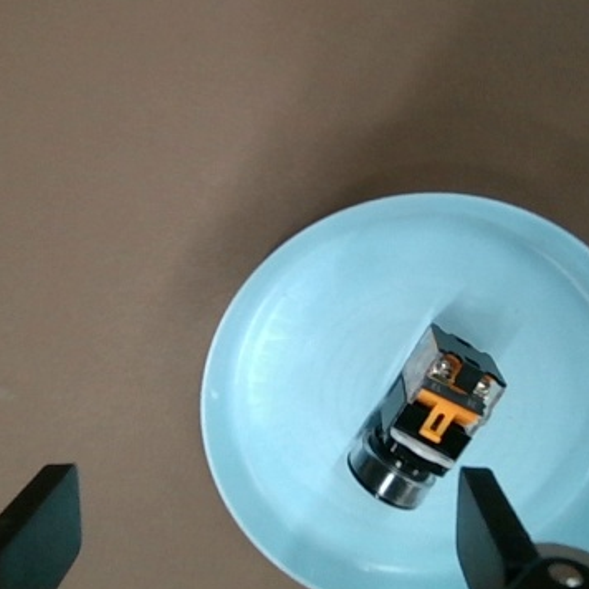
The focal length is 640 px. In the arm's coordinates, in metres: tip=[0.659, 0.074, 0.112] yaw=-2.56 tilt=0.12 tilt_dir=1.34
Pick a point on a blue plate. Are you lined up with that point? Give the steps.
Blue plate: pixel (288, 402)
Going straight down, the gripper lands at: (307, 365)
Error right in the image ≈ -0.009 m
Error up in the image ≈ -0.017 m
Image right, in the arm's axes = (cos(yaw), sin(yaw)) = (cos(-2.56), sin(-2.56)) = (-0.836, -0.549)
Image up, in the arm's axes = (-sin(yaw), cos(yaw)) = (0.549, -0.836)
Move = error right × image right + error up × image up = -0.009 × (-0.836, -0.549) + (-0.017) × (0.549, -0.836) = (-0.002, 0.019) m
Goal = tip + move = (0.659, 0.074) + (-0.002, 0.019) = (0.657, 0.093) m
Distance to move = √((-0.002)² + 0.019²) = 0.019 m
Lined up (within 0.02 m)? 0.019 < 0.02, so yes
